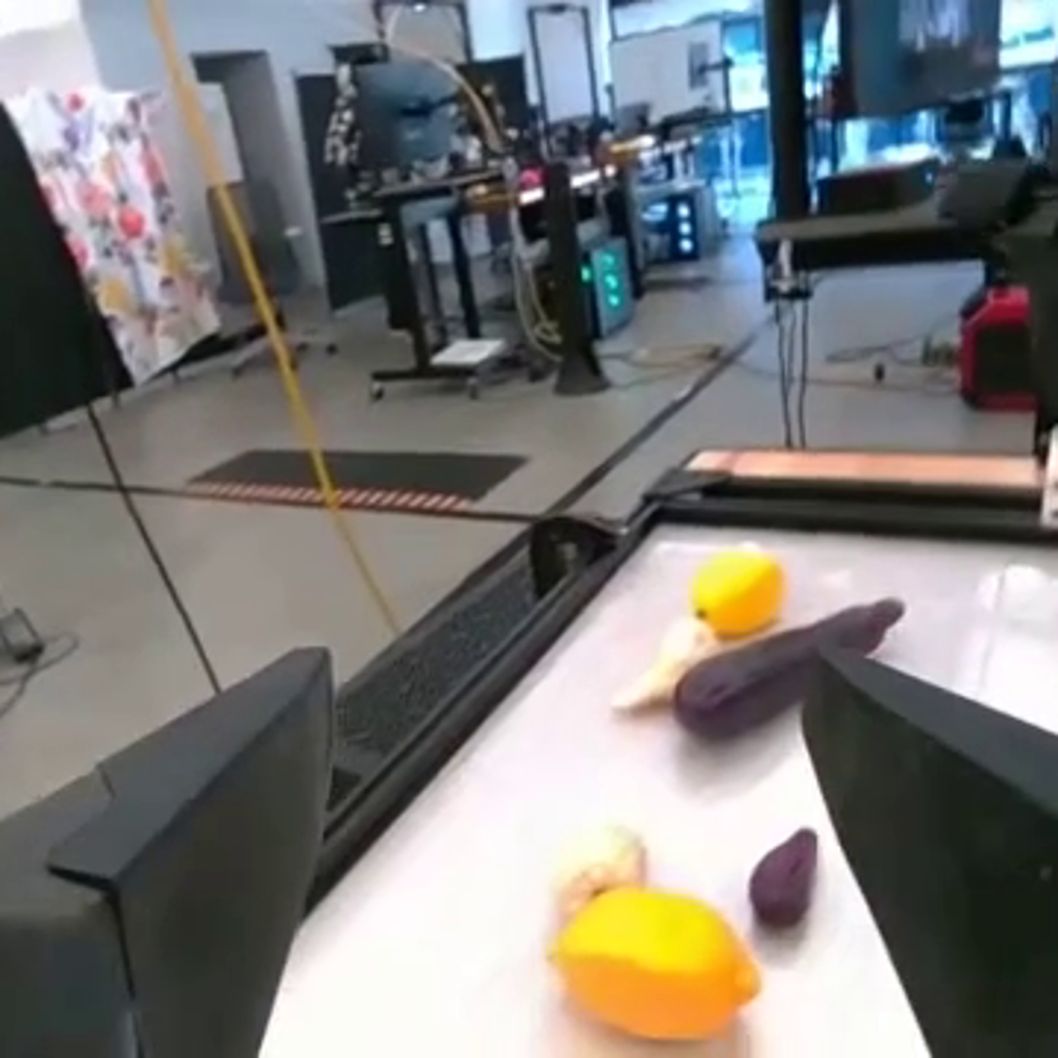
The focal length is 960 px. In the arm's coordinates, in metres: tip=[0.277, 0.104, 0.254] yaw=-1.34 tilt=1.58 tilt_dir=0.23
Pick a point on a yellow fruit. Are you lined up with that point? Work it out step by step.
Yellow fruit: at (653, 959)
Going straight down, the gripper lands: below the image
Error right in the image ≈ 0.011 m
Error up in the image ≈ 0.176 m
Image right, in the arm's axes = (cos(yaw), sin(yaw)) = (cos(-1.34), sin(-1.34)) = (0.229, -0.973)
Image up, in the arm's axes = (-sin(yaw), cos(yaw)) = (0.973, 0.229)
Move = error right × image right + error up × image up = 0.011 × (0.229, -0.973) + 0.176 × (0.973, 0.229) = (0.174, 0.030) m
New position = tip + move = (0.277, 0.104) + (0.174, 0.030) = (0.451, 0.134) m
Length of the move = √(0.174² + 0.030²) = 0.177 m
Lined up (within 0.02 m)? 0.177 ≥ 0.02, so no
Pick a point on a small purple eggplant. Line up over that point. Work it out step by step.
Small purple eggplant: at (786, 868)
Going straight down, the gripper lands: below the image
Error right in the image ≈ 0.074 m
Error up in the image ≈ 0.237 m
Image right, in the arm's axes = (cos(yaw), sin(yaw)) = (cos(-1.34), sin(-1.34)) = (0.229, -0.973)
Image up, in the arm's axes = (-sin(yaw), cos(yaw)) = (0.973, 0.229)
Move = error right × image right + error up × image up = 0.074 × (0.229, -0.973) + 0.237 × (0.973, 0.229) = (0.248, -0.018) m
New position = tip + move = (0.277, 0.104) + (0.248, -0.018) = (0.525, 0.086) m
Length of the move = √(0.248² + (-0.018)²) = 0.249 m
Already lined up (within 0.02 m)? 0.249 ≥ 0.02, so no
